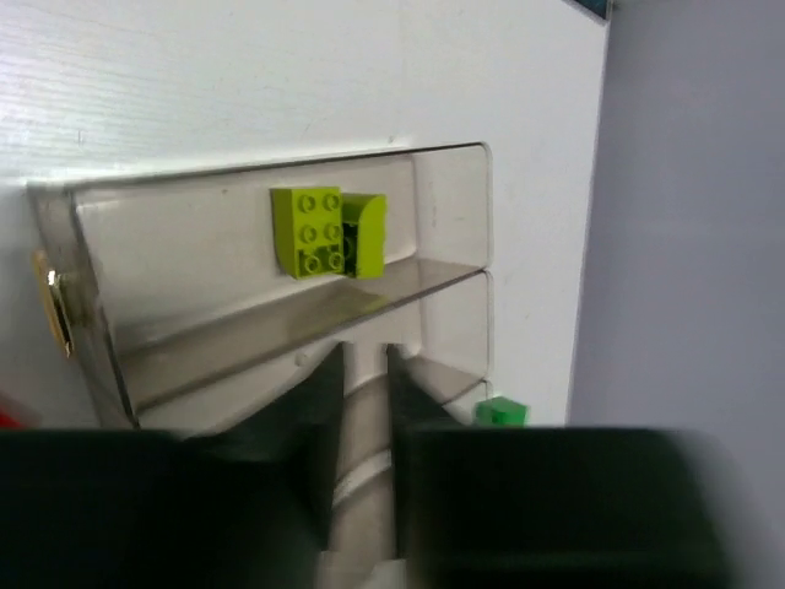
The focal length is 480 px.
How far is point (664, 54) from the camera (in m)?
0.523
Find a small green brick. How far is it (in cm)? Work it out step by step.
Pixel: (307, 214)
Edges: (306, 188), (309, 276)
Size in pixels = sqrt((309 - 306)**2 + (276 - 188)**2) = 88 px
Actual size ~ 4.5 cm
Distance = focal length * actual size / size in pixels = 480 * 4.5 / 88 = 24.5 cm
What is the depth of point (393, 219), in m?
0.325
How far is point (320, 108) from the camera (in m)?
0.270
